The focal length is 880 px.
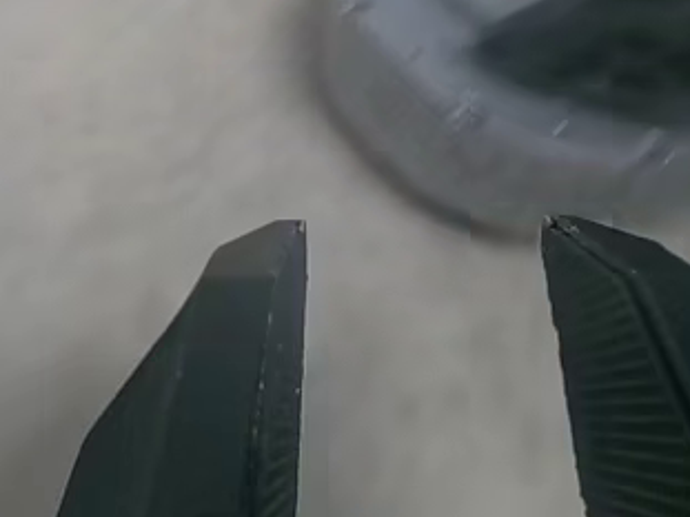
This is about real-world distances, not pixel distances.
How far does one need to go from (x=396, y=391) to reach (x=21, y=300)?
2.44 inches

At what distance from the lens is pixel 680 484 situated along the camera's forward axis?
69 millimetres

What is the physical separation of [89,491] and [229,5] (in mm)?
145

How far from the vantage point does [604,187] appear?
6.08 inches

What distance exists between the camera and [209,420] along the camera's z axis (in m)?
0.069

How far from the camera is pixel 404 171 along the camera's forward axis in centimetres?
16.7

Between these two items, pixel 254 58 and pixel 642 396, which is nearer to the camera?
pixel 642 396

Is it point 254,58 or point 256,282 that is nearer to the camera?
point 256,282

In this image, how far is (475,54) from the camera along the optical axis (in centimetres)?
15.7

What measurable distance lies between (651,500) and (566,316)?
0.095 ft

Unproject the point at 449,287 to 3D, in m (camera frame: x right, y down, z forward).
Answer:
(0.019, 0.005, 0.158)

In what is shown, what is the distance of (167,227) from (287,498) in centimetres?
8.2

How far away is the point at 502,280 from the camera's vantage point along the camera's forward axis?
162 mm

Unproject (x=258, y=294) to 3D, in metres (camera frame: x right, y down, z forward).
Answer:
(-0.008, 0.003, 0.082)

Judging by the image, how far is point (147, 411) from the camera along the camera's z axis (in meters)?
0.071

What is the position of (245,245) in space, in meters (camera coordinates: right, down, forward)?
(-0.012, -0.002, 0.105)

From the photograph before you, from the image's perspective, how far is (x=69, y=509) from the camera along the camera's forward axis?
0.217 feet

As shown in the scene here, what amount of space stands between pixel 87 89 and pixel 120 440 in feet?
0.379

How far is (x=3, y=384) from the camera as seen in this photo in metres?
0.132

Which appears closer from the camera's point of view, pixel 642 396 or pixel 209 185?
pixel 642 396
